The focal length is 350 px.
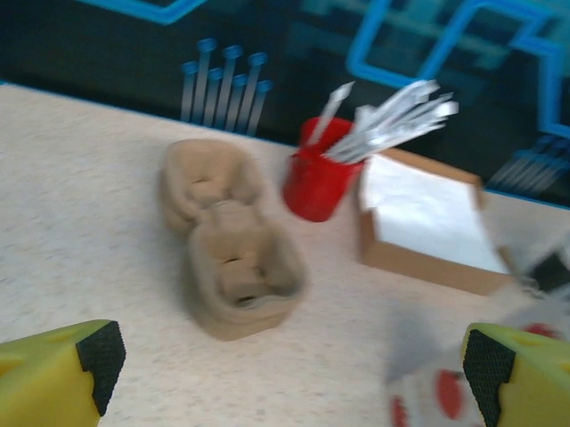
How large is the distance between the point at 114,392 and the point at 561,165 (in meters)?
0.83

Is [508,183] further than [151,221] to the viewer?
Yes

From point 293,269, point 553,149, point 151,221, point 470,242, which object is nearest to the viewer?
point 293,269

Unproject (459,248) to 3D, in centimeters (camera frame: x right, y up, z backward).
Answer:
(24.6, -5.0, -48.7)

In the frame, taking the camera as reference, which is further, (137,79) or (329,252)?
(137,79)

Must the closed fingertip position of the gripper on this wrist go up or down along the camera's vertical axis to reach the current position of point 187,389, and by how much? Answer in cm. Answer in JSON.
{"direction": "down", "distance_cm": 12.9}

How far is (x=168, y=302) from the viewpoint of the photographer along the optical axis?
365mm

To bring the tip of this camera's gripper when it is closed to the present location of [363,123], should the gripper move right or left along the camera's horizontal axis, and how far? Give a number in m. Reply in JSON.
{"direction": "right", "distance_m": 0.078}

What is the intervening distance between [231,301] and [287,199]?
205 millimetres

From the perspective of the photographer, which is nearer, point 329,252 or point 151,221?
point 151,221

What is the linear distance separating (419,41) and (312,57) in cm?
15.4

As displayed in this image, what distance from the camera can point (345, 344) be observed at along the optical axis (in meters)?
0.39

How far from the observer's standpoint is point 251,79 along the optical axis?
1.720 feet

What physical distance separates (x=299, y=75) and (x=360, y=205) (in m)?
0.22

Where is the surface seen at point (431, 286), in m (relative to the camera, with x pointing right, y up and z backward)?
(0.206, -0.103, -0.486)

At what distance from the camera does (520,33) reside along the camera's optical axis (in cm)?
48.5

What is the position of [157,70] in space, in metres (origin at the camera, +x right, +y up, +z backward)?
(-0.189, 0.211, -0.509)

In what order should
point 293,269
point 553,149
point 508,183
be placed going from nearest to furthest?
point 293,269 < point 553,149 < point 508,183

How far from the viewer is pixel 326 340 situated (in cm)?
38.9

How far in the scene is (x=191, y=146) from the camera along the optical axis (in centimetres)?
38.3

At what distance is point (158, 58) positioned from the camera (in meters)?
0.50

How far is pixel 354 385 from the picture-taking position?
365 millimetres

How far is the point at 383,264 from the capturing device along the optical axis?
470 mm

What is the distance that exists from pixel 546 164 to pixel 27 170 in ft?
2.84

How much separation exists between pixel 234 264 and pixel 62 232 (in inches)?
7.80

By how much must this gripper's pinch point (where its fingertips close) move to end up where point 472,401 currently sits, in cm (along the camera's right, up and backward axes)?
(13.8, -10.6, -16.1)

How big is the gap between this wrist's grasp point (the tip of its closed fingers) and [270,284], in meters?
0.26
